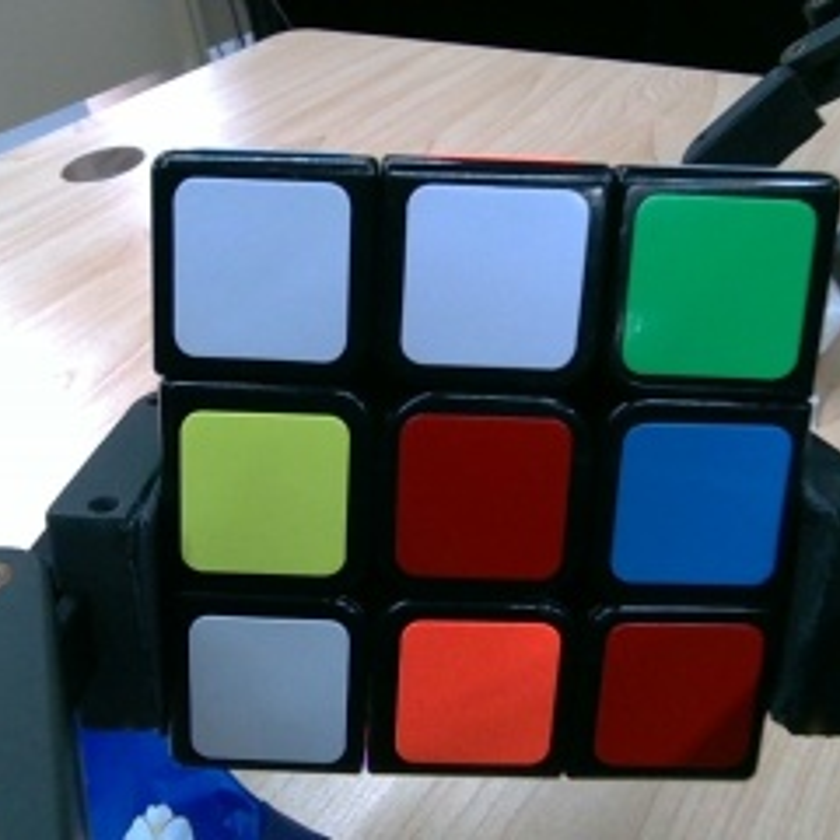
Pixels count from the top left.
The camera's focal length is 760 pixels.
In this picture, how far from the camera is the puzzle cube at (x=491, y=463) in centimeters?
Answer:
7.1 centimetres
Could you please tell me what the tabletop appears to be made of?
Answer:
Light-coloured wood
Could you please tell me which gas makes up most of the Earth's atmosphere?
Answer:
Nitrogen makes up most of the Earth's atmosphere.
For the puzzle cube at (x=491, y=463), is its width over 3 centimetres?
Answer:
yes
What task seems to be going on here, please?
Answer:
A puzzle cube is being held between black grippers, perhaps so that it can be solved.
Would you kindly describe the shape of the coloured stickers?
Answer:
They are squares with rounded corners.
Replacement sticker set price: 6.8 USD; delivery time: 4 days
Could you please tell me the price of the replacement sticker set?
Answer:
The replacement sticker set costs 6.8 USD.
